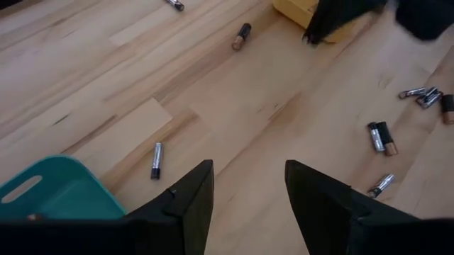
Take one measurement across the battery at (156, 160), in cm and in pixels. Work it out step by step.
Real size ≈ 4.4 cm
Edges: (154, 179), (159, 142)
Size in the image = sqrt((159 - 154)^2 + (179 - 142)^2) = 37 px
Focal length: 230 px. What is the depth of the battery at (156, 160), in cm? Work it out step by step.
Distance from the camera = focal length * real size / size in the image = 230 * 4.4 / 37 = 27.4 cm
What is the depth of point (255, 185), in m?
0.28
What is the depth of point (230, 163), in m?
0.29
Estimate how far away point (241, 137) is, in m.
0.30
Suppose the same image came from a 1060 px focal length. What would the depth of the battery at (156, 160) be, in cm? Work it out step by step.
Distance from the camera = focal length * real size / size in the image = 1060 * 4.4 / 37 = 126.1 cm
